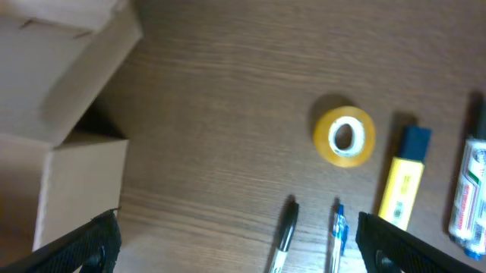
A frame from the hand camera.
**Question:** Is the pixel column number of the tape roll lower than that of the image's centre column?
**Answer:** no

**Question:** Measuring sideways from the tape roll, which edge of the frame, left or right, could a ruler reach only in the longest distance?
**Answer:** left

